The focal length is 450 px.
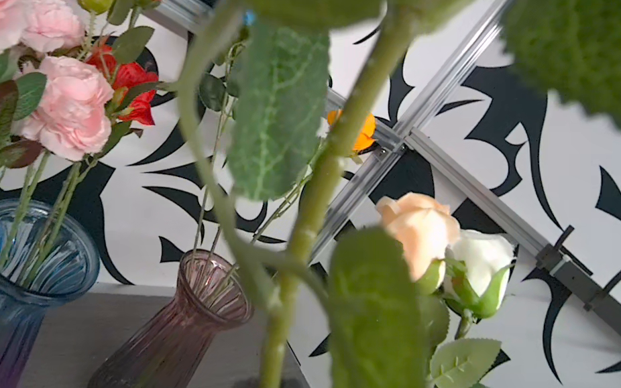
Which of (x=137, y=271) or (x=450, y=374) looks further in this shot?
(x=137, y=271)

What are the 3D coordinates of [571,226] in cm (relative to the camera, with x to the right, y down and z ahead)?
(36.0, 3.8, 68.1)

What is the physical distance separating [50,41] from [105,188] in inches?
11.73

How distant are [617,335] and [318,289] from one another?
747 mm

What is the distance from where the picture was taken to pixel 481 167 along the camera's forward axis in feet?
2.717

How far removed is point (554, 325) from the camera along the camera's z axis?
0.732m

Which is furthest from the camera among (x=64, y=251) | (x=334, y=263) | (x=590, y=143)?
(x=590, y=143)

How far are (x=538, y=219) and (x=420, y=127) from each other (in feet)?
0.830

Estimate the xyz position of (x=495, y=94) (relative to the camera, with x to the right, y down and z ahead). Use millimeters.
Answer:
(328, -171, 837)

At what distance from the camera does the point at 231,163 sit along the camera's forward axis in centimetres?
9.2

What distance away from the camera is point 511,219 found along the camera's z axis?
0.770m

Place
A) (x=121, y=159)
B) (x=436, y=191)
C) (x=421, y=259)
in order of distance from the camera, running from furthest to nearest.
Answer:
1. (x=436, y=191)
2. (x=121, y=159)
3. (x=421, y=259)

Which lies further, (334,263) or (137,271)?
(137,271)

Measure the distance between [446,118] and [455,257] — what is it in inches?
23.29

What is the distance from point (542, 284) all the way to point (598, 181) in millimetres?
168

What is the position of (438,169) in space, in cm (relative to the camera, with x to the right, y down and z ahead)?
(23.0, -4.6, 85.4)

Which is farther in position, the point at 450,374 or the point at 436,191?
the point at 436,191

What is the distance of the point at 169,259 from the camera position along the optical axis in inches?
30.17

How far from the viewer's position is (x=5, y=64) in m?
0.231

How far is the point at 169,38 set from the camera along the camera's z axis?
0.520 metres

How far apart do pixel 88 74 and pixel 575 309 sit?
724 mm

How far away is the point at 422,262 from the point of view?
0.284 m

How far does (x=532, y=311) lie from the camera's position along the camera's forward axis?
29.61 inches
